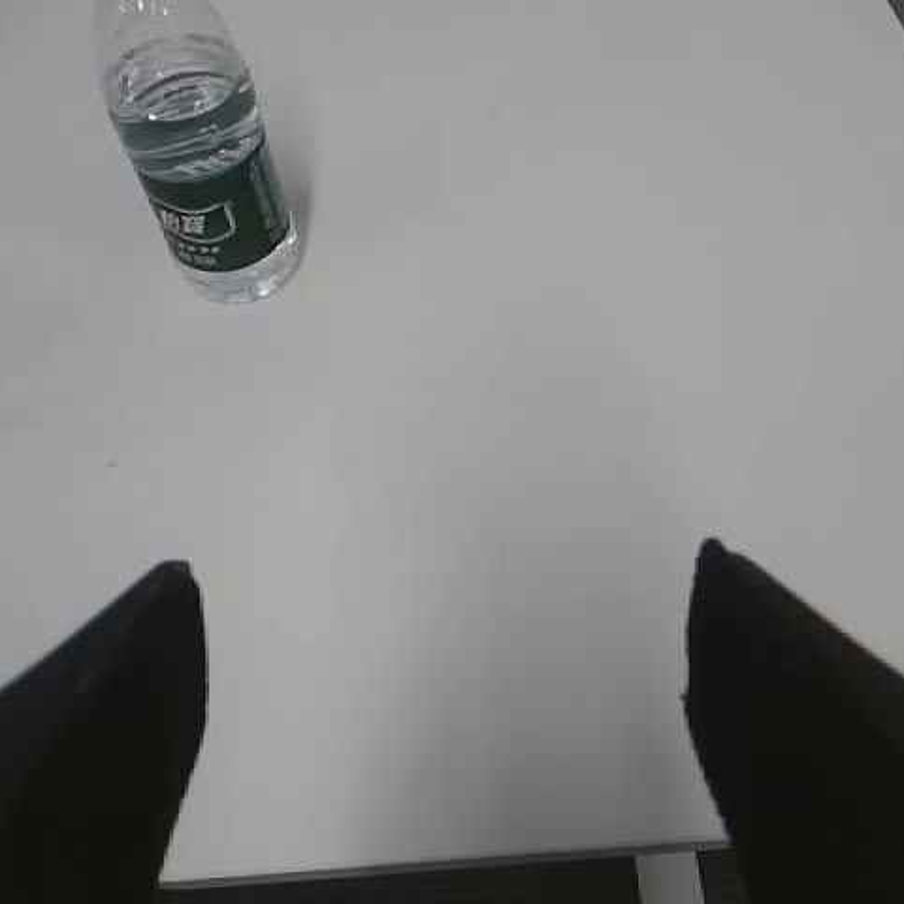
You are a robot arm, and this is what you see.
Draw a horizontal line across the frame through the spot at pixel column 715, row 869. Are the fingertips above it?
yes
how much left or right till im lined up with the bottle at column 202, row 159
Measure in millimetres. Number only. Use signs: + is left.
92
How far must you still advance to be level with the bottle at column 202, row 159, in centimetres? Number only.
28.6
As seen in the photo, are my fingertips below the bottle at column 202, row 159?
yes
